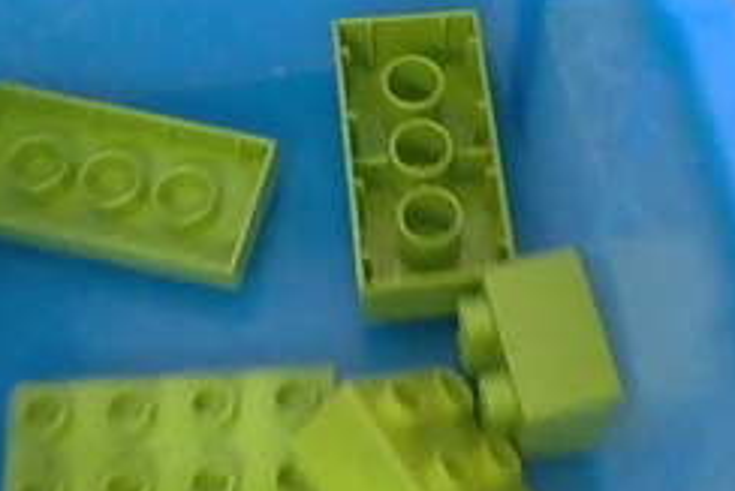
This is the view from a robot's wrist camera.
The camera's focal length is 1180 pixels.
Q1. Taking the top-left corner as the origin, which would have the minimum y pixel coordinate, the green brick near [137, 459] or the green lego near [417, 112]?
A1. The green lego

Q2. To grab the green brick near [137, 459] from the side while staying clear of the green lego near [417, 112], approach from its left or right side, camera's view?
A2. Left

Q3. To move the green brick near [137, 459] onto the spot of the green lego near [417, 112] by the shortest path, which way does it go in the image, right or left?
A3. Right

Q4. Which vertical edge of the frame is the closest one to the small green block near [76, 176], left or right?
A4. Left

